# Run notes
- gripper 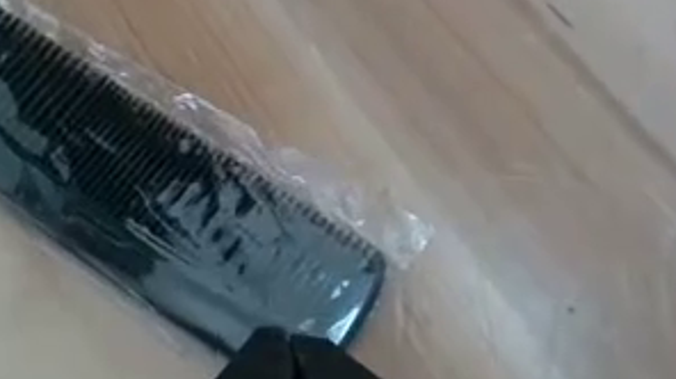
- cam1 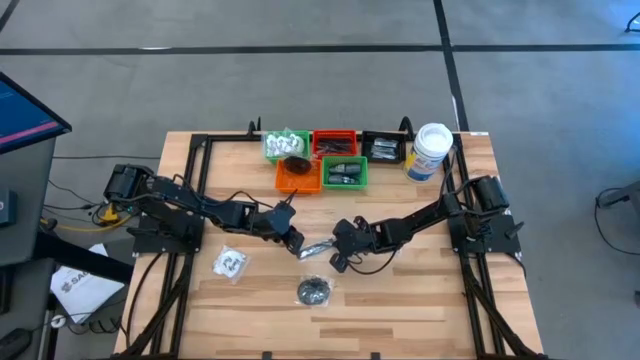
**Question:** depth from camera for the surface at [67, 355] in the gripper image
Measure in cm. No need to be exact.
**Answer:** 12

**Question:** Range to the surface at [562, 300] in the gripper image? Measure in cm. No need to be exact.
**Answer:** 12

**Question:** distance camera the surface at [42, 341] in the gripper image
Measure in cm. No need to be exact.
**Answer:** 12

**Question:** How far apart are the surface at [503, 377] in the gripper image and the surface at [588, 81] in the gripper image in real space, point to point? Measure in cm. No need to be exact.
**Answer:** 5

